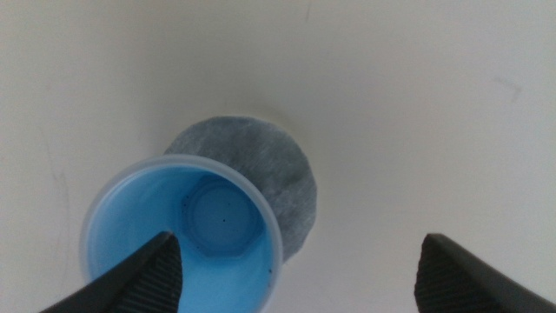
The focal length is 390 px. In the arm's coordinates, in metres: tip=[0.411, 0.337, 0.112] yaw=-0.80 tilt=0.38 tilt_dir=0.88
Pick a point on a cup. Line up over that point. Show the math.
Cup: pixel (230, 260)
Going straight down, the gripper lands at: (296, 225)
Error right in the picture ≈ -0.034 m
Error up in the picture ≈ -0.018 m
Picture right, in the arm's axes = (cos(yaw), sin(yaw)) = (cos(-0.80), sin(-0.80)) = (0.697, -0.717)
Picture up, in the arm's axes = (-sin(yaw), cos(yaw)) = (0.717, 0.697)
Move = error right × picture right + error up × picture up = -0.034 × (0.697, -0.717) + (-0.018) × (0.717, 0.697) = (-0.037, 0.012) m
New position = tip + move = (0.411, 0.337) + (-0.037, 0.012) = (0.374, 0.349) m
Distance to move = √((-0.037)² + 0.012²) = 0.039 m
Lined up to begin with (within 0.02 m)? 0.039 ≥ 0.02, so no
